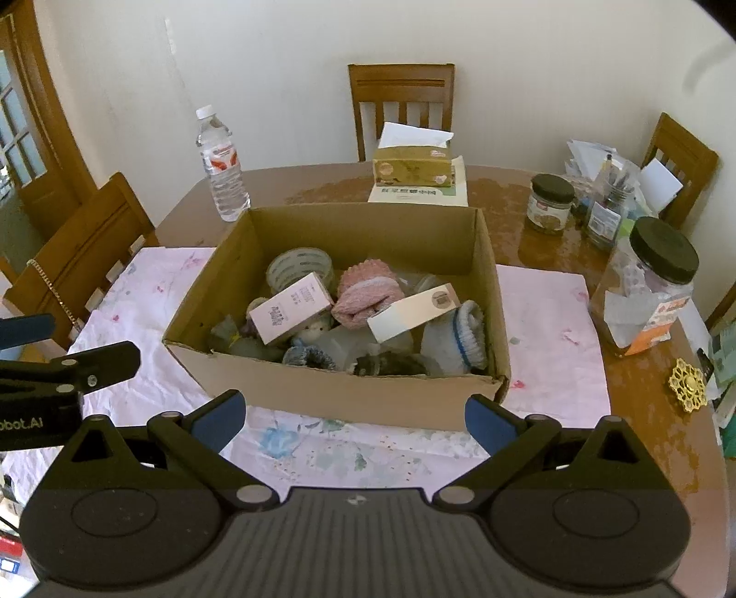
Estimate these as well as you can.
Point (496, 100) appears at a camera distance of 1.017 meters.
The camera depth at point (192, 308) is 0.314 meters.
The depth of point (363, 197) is 0.589 meters.
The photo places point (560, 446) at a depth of 0.076 meters.
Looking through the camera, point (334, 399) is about 0.279 meters away.
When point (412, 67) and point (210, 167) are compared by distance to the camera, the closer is point (210, 167).
